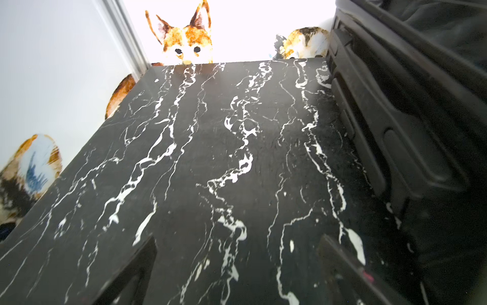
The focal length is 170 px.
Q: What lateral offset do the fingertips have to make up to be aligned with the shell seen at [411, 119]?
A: My estimate is 0.111 metres right.
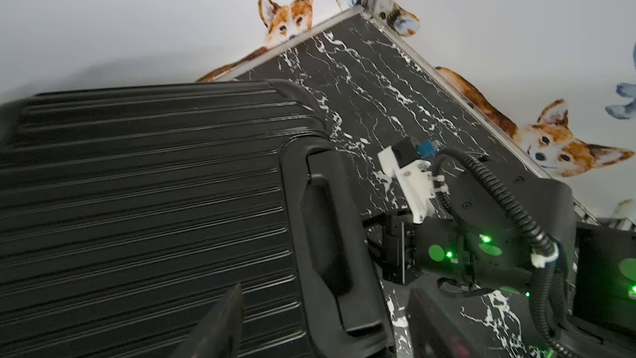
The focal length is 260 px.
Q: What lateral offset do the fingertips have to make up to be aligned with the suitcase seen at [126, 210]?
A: My estimate is 0.175 metres left.
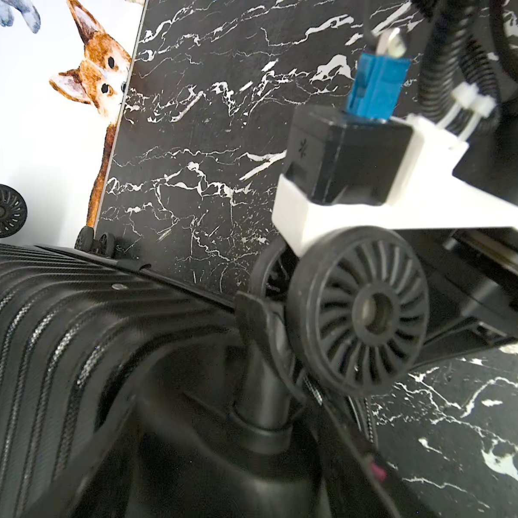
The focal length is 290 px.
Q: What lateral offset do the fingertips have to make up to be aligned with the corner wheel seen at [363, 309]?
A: My estimate is 0.037 metres right.
